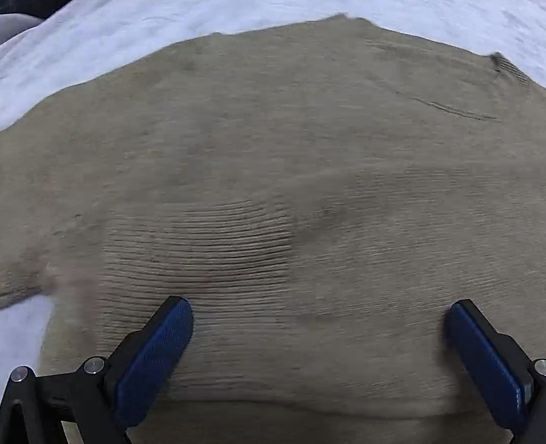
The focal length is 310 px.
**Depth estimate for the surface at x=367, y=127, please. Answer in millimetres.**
142

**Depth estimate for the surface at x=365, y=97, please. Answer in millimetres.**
152

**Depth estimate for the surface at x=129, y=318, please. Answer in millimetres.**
101

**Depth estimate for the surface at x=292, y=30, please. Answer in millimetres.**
181

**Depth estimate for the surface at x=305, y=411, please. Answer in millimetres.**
90

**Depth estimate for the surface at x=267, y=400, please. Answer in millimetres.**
93

